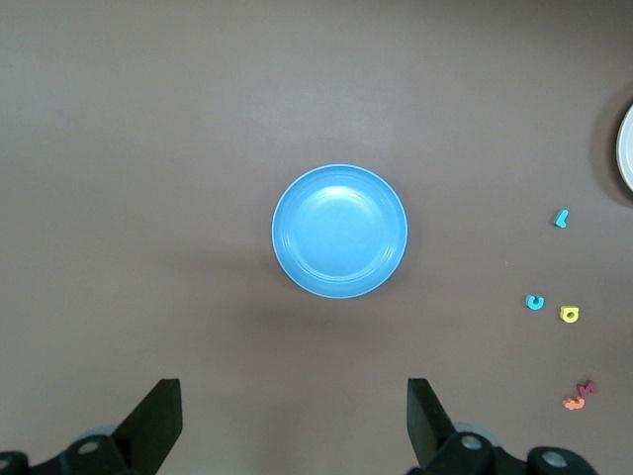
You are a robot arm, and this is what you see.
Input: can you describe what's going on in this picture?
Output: a plain grey-brown surface is seen from above with a few things spread out on it. there's a round blue dish near the middle, some small colourful pieces off to the right and part of a white object at the right edge. two dark gripper fingers reach in from the bottom.
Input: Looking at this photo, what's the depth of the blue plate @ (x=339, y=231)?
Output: About 22.7 inches.
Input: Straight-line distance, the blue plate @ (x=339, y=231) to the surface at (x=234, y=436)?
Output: Around 15.2 inches.
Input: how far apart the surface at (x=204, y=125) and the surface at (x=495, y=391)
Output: Around 24.5 inches, point to point.
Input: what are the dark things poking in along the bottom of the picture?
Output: they look like the black fingers of a robot gripper.
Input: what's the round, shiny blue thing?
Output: a blue plate
